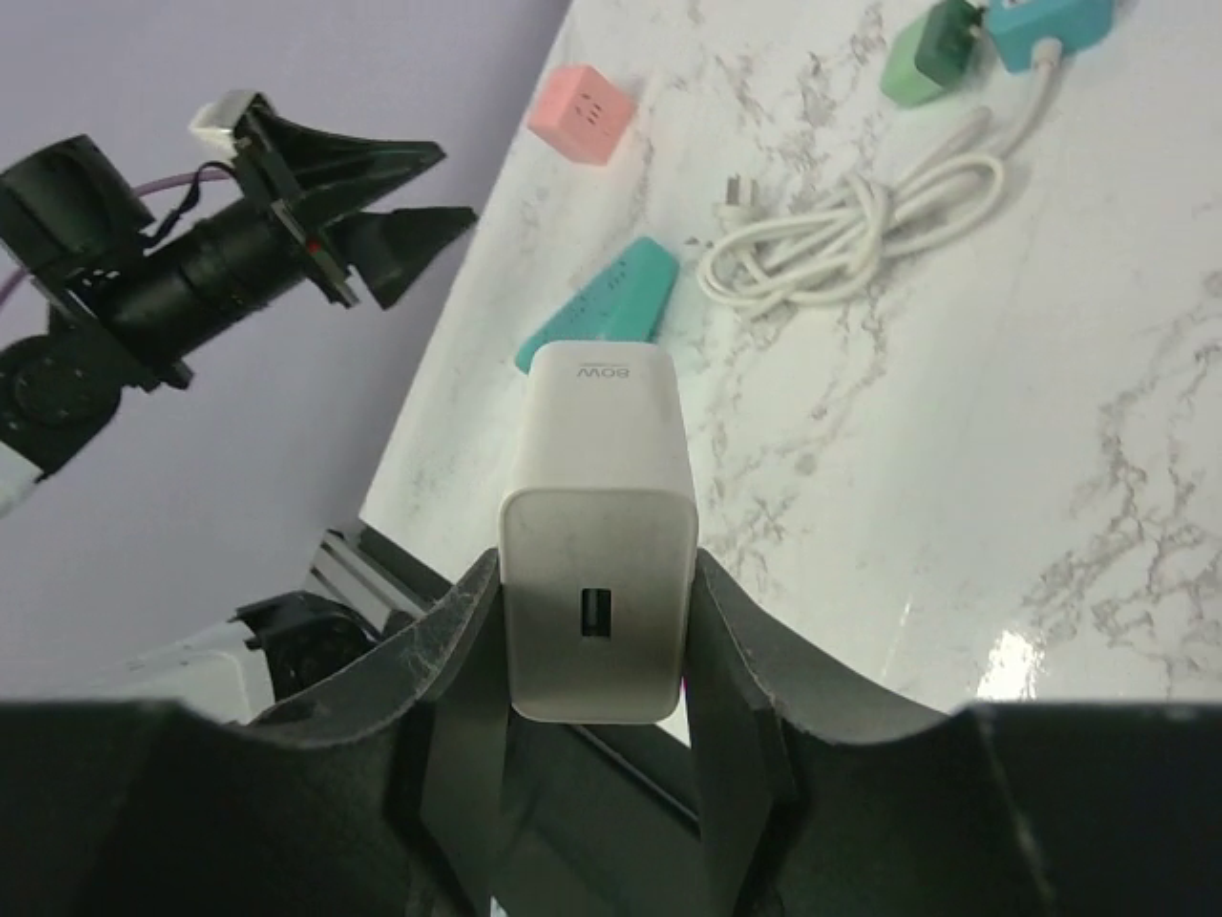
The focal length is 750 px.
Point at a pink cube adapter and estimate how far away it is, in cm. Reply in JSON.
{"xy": [583, 113], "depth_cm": 63.3}
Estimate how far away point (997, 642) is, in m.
0.316
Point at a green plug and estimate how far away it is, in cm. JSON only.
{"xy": [930, 52], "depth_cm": 39.6}
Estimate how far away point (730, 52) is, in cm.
58.7
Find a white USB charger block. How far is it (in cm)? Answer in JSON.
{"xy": [600, 501], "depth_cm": 11.7}
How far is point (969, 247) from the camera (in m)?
0.385
